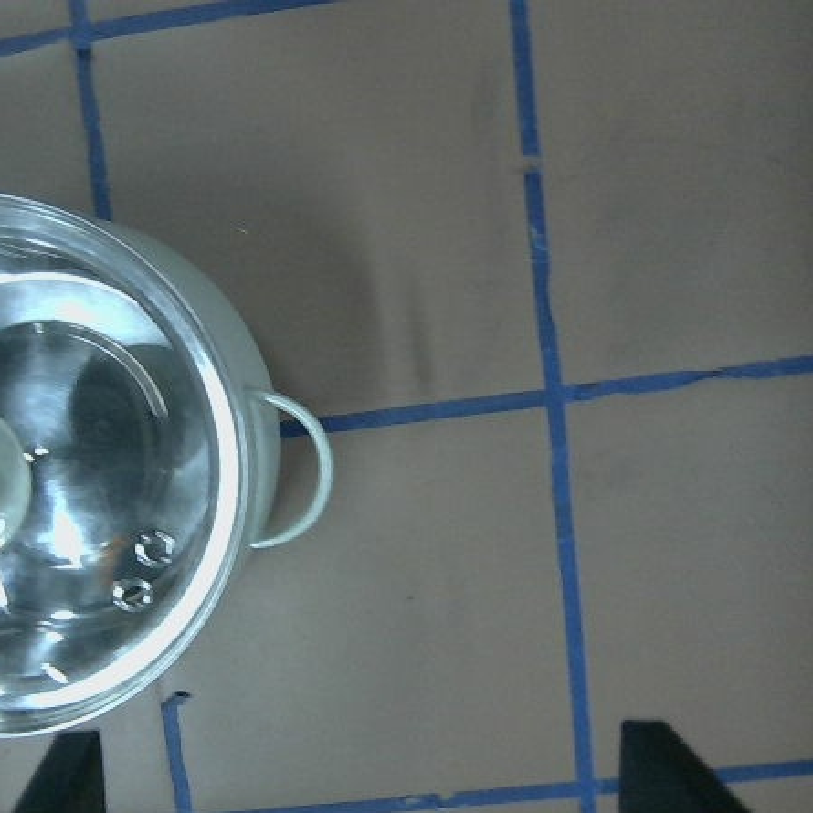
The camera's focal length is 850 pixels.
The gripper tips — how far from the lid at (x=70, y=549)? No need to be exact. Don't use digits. thirteen inches
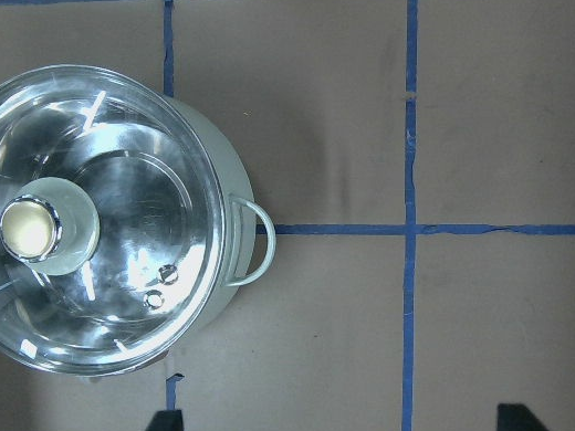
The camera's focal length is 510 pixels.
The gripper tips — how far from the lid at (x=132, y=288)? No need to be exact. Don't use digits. fifteen inches
